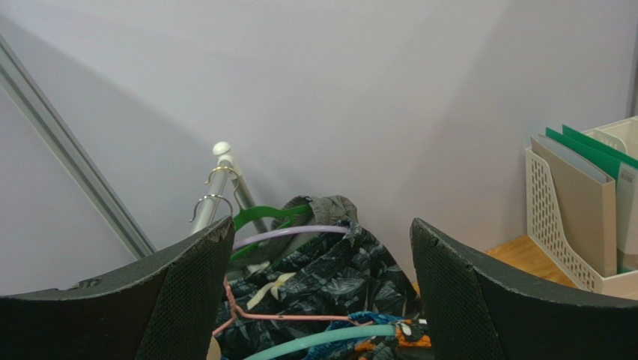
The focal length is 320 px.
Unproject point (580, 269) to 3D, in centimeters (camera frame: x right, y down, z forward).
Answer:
(56.6, 19.1, 70.6)

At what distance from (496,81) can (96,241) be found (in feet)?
3.041

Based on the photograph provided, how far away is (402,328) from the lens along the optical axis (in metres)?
0.296

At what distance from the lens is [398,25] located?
620 millimetres

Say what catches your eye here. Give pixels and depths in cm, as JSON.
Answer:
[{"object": "rack", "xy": [218, 180], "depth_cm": 46.4}]

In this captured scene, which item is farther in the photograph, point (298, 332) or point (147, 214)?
point (147, 214)

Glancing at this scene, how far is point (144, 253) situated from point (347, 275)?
46.4 centimetres

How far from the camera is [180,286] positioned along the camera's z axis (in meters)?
0.091

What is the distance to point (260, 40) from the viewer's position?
1.931ft

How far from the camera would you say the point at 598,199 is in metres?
0.582

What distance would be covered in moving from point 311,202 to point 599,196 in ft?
1.705

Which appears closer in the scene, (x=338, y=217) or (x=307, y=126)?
(x=338, y=217)

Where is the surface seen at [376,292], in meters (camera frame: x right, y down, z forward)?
(0.087, 0.184, 0.540)

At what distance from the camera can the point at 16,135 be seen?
1.849 feet

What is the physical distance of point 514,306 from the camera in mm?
66

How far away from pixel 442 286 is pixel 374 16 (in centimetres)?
61.3

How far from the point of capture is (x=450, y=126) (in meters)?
0.727

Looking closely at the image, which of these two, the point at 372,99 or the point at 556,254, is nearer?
the point at 372,99
